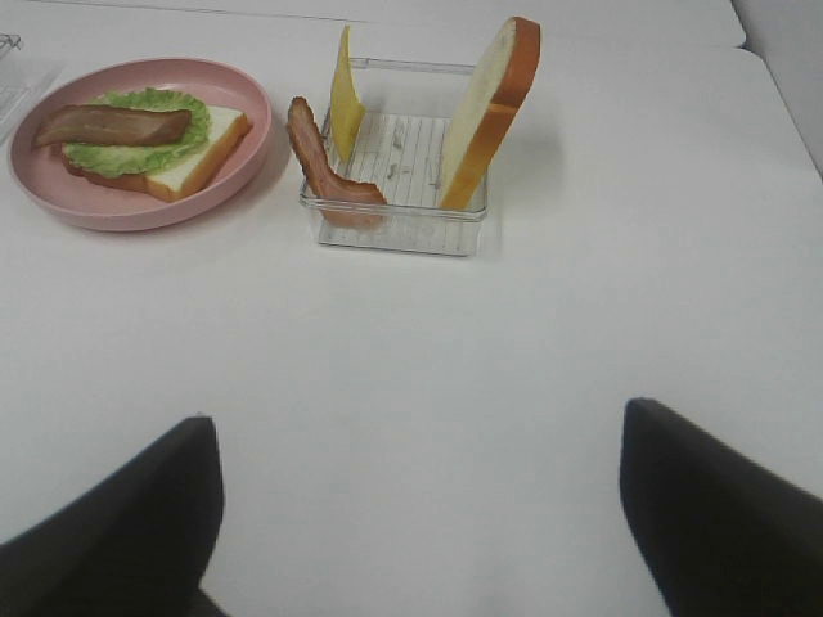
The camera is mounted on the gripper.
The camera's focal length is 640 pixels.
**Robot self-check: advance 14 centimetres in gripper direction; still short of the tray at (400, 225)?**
yes

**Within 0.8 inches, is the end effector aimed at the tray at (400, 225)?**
no

